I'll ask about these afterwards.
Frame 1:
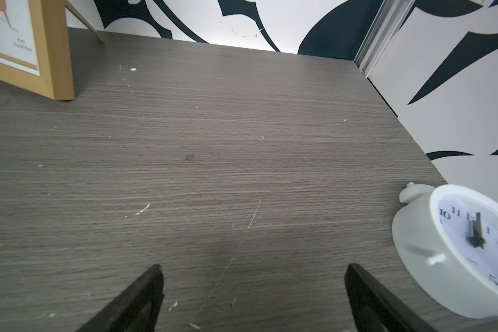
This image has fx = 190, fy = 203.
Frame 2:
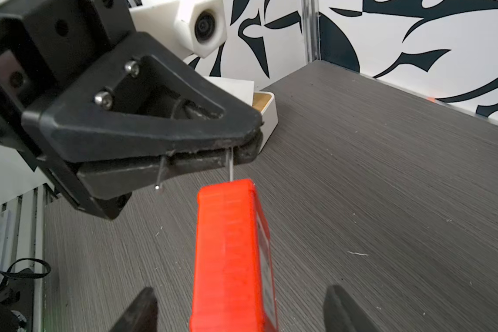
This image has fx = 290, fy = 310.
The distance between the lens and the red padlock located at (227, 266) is 3.2 inches.
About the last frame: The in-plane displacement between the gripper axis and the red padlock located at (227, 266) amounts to 0.1 inches to the left and 0.8 inches up.
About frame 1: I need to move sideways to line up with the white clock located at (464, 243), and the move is 6.3 inches to the right.
